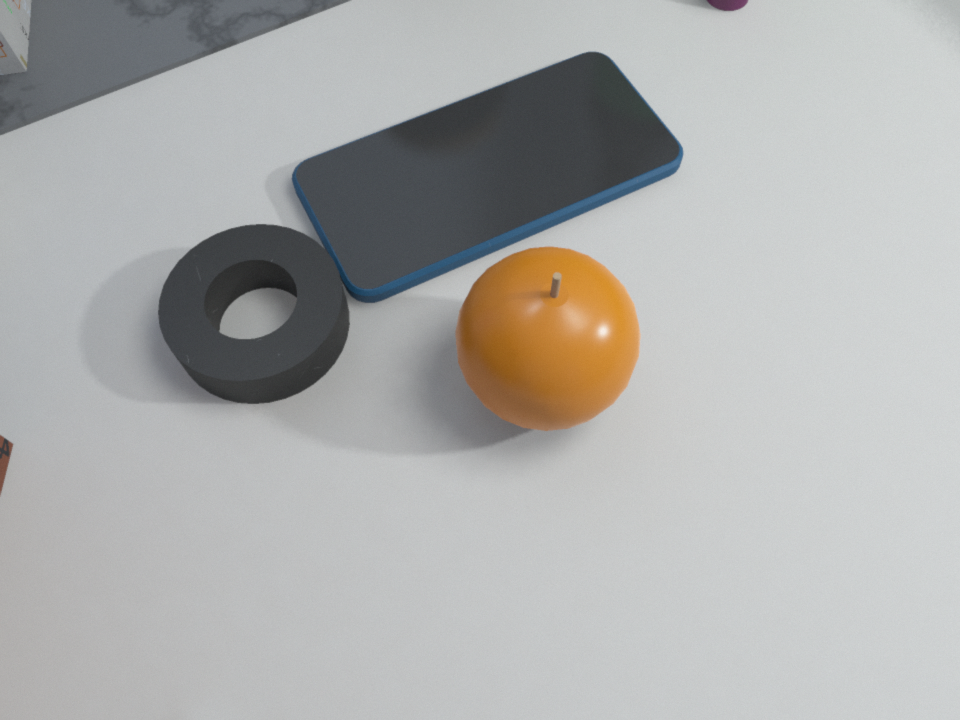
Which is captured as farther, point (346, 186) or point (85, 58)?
point (85, 58)

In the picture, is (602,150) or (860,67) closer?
(602,150)

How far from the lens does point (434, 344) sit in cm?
29.3

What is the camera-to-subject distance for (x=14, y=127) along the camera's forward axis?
1.107 feet

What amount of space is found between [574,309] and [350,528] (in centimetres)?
10.2

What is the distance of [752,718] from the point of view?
23.8cm

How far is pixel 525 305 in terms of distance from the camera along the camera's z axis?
0.238 meters

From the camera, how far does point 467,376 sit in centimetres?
25.5

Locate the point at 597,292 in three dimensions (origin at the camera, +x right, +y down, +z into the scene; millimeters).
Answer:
(35, -20, 242)

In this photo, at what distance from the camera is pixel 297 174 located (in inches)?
12.51

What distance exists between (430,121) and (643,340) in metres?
0.126

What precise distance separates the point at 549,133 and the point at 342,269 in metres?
0.103

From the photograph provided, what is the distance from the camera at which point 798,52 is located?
360mm

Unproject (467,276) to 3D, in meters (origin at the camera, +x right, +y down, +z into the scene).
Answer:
(-0.005, -0.032, 0.307)

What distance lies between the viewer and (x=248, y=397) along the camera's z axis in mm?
277

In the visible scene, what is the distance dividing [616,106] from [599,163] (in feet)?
0.103
